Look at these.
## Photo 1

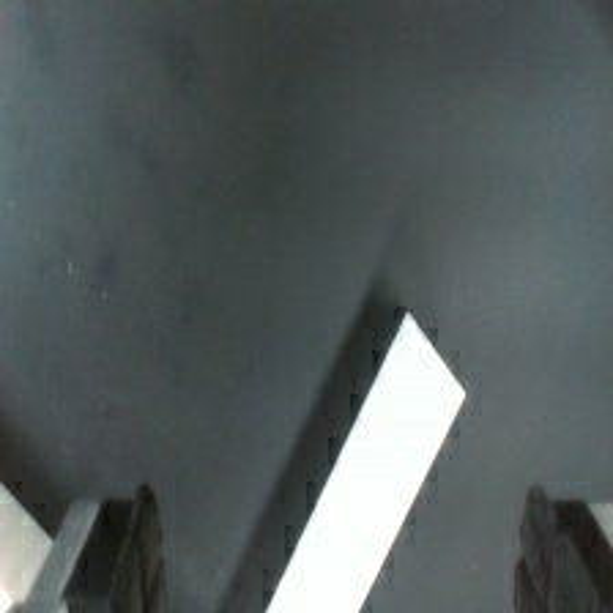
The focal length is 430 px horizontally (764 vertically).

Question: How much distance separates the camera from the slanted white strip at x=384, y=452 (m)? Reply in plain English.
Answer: Measured from the camera, the slanted white strip at x=384, y=452 is 0.206 meters away.

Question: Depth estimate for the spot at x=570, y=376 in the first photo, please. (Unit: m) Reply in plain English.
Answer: The range from the camera to the spot at x=570, y=376 in the first photo is 0.213 meters.

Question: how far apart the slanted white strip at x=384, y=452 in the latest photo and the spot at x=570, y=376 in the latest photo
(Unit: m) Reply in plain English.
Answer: The slanted white strip at x=384, y=452 in the latest photo and the spot at x=570, y=376 in the latest photo sit about 0.095 meters from each other.

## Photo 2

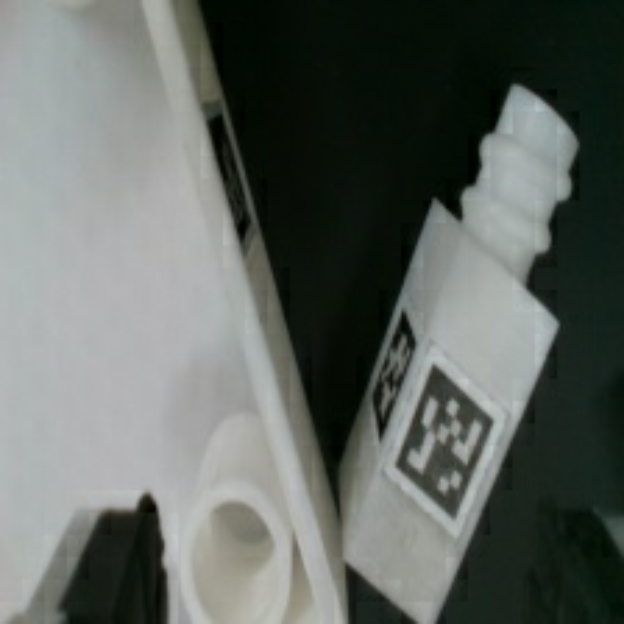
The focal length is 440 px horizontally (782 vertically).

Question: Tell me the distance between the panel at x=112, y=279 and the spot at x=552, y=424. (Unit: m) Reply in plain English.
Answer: The 3D distance between the panel at x=112, y=279 and the spot at x=552, y=424 comes to 0.152 meters.

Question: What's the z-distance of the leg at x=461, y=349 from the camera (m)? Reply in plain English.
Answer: Seen from the camera, the leg at x=461, y=349 lies at a depth of 0.118 meters.

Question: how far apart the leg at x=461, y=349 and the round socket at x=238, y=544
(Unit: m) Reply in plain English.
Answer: Between the leg at x=461, y=349 and the round socket at x=238, y=544, the distance is 0.085 meters.

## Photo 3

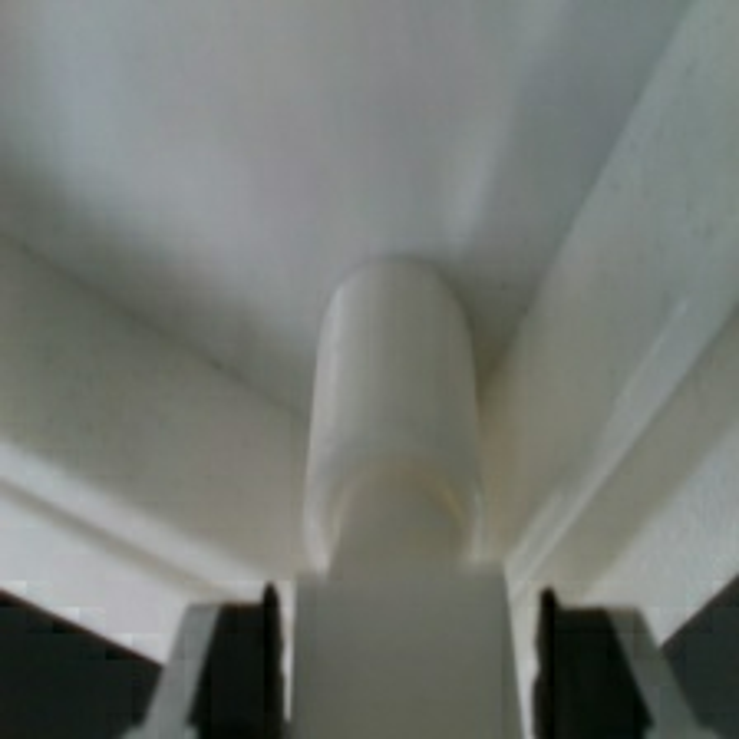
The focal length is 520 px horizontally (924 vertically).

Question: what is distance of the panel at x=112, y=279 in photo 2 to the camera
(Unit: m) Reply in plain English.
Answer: Measured from the camera, the panel at x=112, y=279 in photo 2 is 0.145 meters away.

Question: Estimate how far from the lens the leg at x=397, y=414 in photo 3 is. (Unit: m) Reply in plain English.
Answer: From where the picture was taken, the leg at x=397, y=414 in photo 3 is about 0.087 meters away.

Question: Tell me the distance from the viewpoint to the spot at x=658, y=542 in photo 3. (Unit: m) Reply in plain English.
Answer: The spot at x=658, y=542 in photo 3 appears at a camera distance of 0.094 meters.

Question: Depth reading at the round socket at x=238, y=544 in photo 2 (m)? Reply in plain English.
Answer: The round socket at x=238, y=544 in photo 2 sits 0.153 meters from the camera.

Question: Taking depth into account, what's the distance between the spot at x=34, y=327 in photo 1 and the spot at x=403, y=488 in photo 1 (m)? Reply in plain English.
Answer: Between the spot at x=34, y=327 in photo 1 and the spot at x=403, y=488 in photo 1, the distance is 0.175 meters.

